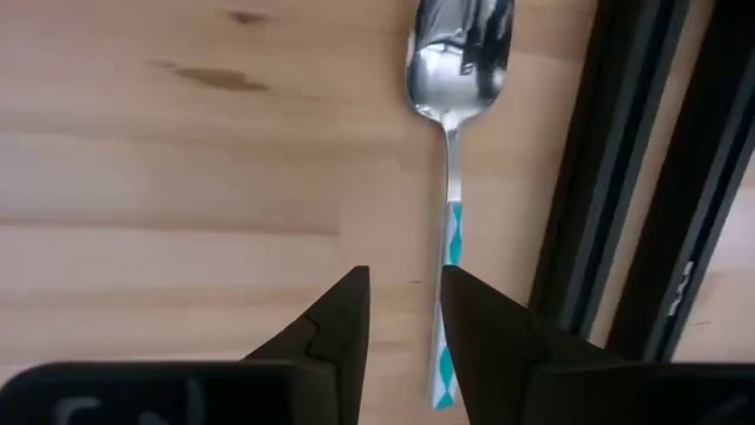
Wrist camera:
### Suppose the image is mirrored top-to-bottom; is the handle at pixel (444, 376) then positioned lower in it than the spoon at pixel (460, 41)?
no

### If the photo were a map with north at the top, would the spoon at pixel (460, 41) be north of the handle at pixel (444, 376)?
yes

